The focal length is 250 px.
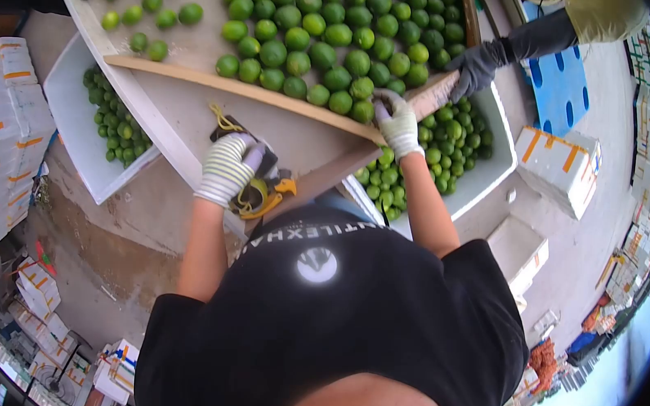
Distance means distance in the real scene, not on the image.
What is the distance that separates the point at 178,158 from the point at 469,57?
704 millimetres

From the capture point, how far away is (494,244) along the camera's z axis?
1.676m

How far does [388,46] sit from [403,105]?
0.541 ft

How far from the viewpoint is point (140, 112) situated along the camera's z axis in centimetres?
41.3

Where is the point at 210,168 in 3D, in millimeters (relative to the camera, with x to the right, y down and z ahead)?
(-180, -52, 366)

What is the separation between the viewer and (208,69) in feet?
1.420

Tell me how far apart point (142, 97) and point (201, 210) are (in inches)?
13.88

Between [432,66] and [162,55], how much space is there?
631 millimetres

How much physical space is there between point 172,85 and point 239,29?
0.668ft

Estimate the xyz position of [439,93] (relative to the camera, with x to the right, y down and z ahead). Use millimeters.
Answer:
(263, -240, 485)

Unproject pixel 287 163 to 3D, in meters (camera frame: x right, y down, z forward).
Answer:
(-0.090, -0.095, 0.603)

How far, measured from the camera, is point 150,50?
0.370 m

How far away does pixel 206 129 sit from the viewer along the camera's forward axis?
1.704ft

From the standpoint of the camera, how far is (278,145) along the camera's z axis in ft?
1.892

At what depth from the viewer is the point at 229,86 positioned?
0.438m

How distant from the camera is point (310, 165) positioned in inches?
24.17

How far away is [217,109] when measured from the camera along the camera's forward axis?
1.614ft
